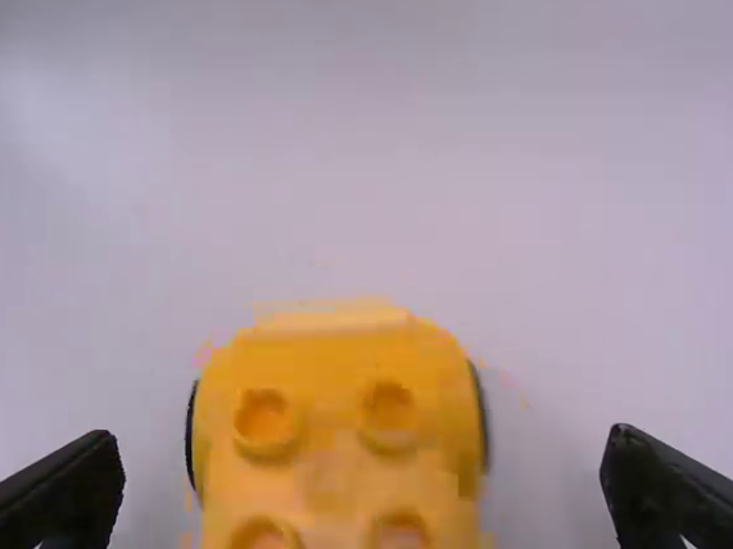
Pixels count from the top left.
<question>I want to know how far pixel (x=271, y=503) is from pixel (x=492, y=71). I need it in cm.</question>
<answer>20.0 centimetres.</answer>
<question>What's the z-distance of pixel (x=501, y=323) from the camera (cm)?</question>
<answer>14.3 centimetres.</answer>
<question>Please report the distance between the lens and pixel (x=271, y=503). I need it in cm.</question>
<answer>7.6 centimetres.</answer>
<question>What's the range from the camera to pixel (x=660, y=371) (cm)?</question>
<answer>13.4 centimetres.</answer>
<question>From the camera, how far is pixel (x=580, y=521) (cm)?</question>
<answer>11.3 centimetres.</answer>
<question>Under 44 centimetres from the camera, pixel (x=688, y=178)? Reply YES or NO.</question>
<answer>YES.</answer>
